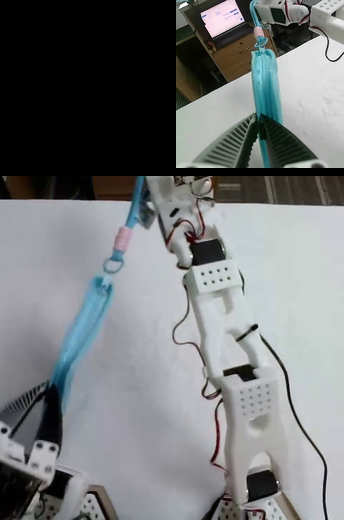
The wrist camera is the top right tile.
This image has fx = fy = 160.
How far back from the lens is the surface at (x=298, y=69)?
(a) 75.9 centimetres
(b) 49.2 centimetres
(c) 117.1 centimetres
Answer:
b
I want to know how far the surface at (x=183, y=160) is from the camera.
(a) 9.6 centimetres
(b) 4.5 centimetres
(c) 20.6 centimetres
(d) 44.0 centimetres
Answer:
d
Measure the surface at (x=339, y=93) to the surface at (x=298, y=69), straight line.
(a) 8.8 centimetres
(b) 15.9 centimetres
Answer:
b
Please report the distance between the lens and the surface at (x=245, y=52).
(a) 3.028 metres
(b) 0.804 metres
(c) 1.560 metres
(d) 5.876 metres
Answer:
c
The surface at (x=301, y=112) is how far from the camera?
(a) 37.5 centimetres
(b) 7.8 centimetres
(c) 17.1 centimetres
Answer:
a
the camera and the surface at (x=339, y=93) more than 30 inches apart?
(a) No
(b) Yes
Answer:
a
